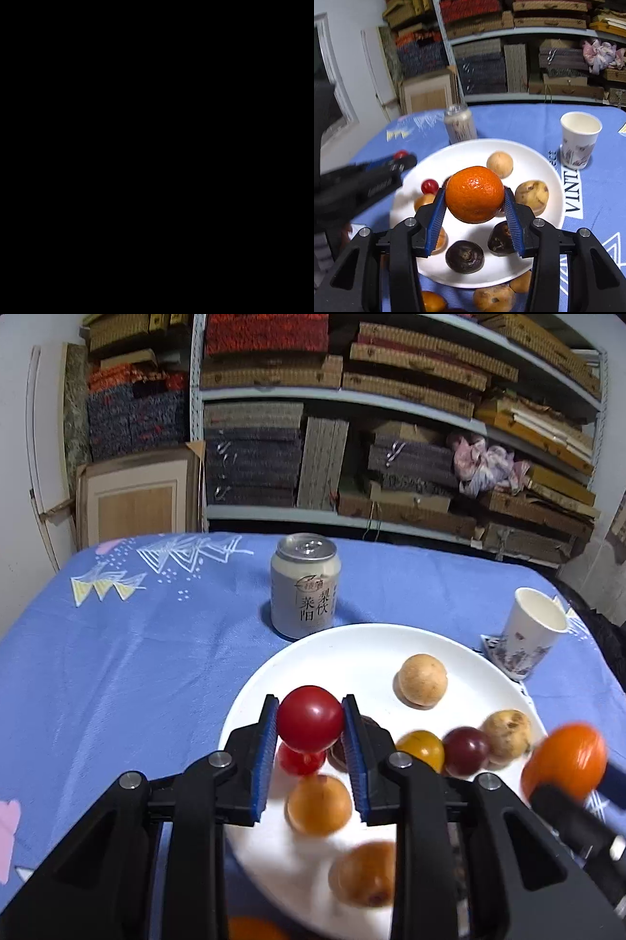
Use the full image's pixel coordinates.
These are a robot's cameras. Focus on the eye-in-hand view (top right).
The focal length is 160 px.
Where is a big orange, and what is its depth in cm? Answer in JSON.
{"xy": [474, 194], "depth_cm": 10.3}
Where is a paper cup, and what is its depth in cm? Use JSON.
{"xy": [579, 139], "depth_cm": 20.4}
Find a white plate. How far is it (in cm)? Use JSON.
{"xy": [531, 156], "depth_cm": 25.7}
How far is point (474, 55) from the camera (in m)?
1.101
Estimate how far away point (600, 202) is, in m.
0.181
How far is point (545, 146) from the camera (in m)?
0.313
